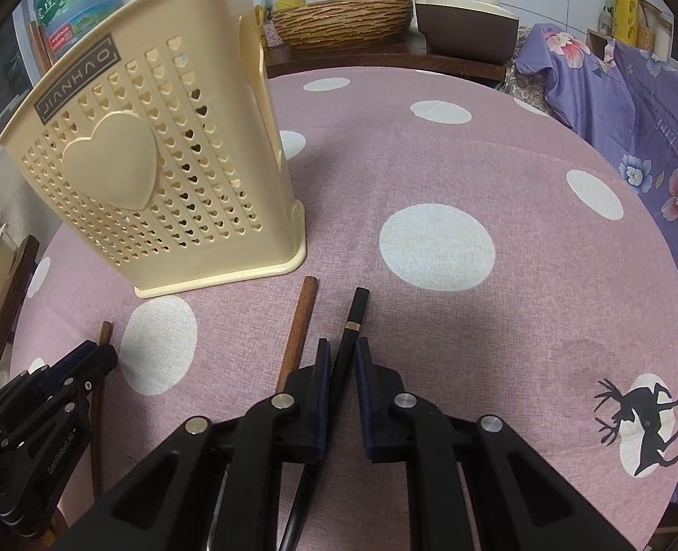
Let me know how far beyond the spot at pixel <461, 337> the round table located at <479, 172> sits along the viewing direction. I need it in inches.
2.7in

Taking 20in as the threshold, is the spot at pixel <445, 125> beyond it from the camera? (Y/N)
N

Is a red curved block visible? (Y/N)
N

